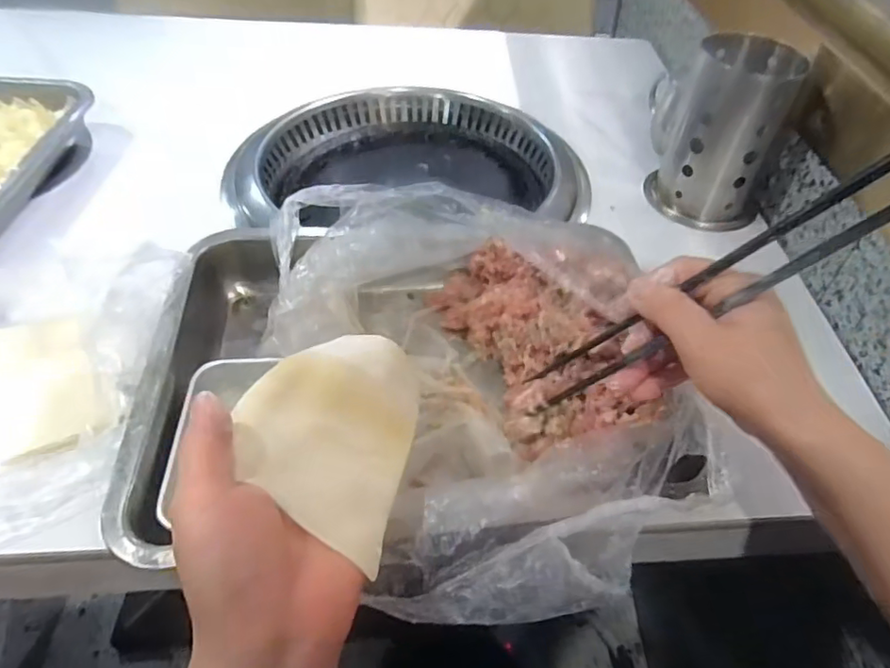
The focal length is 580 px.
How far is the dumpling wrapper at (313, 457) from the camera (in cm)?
28.6
